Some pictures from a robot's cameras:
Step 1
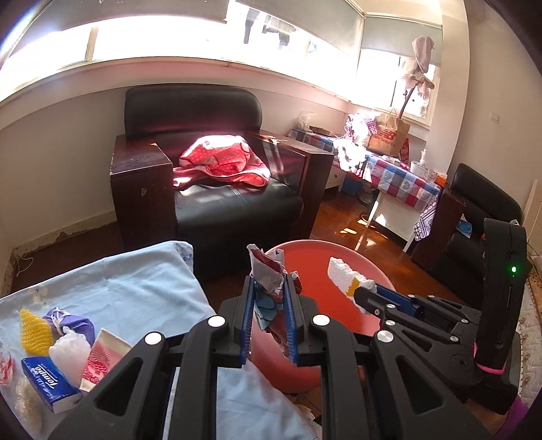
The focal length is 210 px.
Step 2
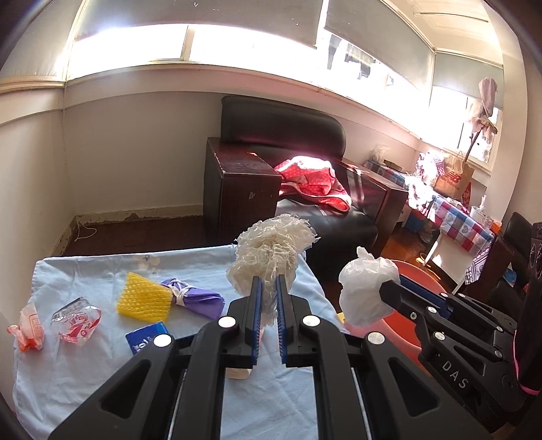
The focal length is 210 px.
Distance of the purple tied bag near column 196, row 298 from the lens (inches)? ~10.0 inches
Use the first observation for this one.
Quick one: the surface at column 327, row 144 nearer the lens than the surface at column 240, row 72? nope
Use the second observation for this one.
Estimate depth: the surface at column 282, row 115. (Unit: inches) ~40.5 inches
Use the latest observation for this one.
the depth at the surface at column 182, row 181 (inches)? ~47.4 inches
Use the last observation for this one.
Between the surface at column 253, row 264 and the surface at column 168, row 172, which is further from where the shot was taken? the surface at column 168, row 172
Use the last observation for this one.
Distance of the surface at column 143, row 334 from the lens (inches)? ~7.2 inches
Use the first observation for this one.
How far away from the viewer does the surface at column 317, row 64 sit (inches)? ~55.7 inches
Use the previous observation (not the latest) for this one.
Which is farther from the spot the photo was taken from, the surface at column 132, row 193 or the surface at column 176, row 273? the surface at column 132, row 193
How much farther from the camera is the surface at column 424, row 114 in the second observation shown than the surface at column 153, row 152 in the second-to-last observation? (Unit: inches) 40.8 inches
